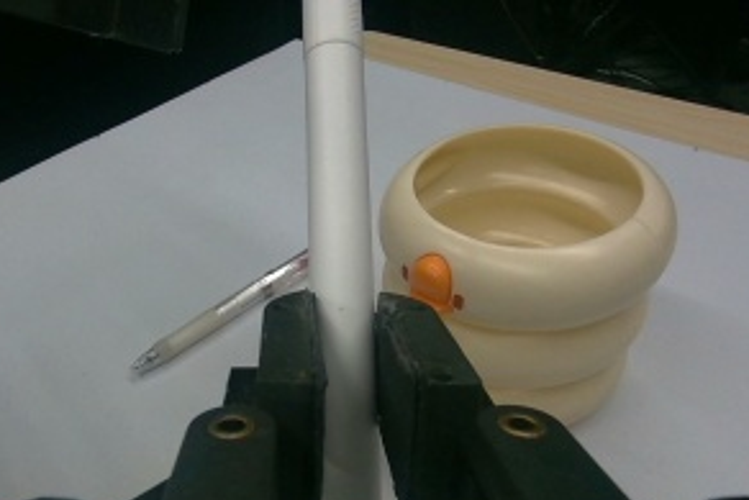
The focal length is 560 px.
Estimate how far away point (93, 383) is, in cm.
29.4
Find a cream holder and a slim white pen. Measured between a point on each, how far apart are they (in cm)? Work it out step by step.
Cream holder: at (529, 211), depth: about 24.8 cm
Slim white pen: at (283, 275), depth: about 32.0 cm
Offset across the image: about 11.4 cm
Depth offset = 32.0 - 24.8 = 7.2 cm
Total distance = sqrt(offset across the image^2 + depth offset^2) = sqrt(11.4^2 + 7.2^2) = 13.5 cm
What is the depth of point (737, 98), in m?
1.419
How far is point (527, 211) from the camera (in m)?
0.248
